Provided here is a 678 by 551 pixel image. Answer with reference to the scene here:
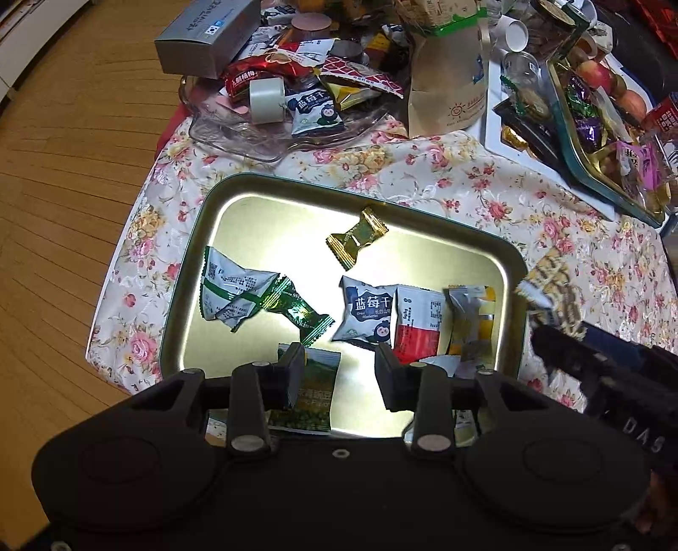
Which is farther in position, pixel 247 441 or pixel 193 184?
pixel 193 184

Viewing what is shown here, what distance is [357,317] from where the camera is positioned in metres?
0.254

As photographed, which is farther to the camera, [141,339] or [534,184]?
[534,184]

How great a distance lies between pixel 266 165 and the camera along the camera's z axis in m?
0.277

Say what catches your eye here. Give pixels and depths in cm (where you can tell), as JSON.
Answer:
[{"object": "gold metal tray", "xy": [271, 186], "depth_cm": 27.8}, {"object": "grey box", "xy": [203, 38], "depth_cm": 22.8}, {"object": "clear glass dish", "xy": [237, 140]}]

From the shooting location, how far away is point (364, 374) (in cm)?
26.4

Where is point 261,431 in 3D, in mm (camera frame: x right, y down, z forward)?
(-19, 36, 64)

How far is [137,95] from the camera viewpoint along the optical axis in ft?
2.604

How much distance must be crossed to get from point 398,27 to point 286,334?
39.6cm

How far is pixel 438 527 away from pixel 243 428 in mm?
48

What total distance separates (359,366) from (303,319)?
63 millimetres

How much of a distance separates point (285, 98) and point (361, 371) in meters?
0.278

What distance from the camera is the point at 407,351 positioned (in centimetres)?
26.0

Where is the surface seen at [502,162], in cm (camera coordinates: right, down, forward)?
(16.9, -12.0, 28.9)

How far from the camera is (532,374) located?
0.278 meters

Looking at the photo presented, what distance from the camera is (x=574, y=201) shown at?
30.6 cm

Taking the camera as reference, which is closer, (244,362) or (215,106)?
(244,362)

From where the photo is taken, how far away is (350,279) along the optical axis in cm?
26.3
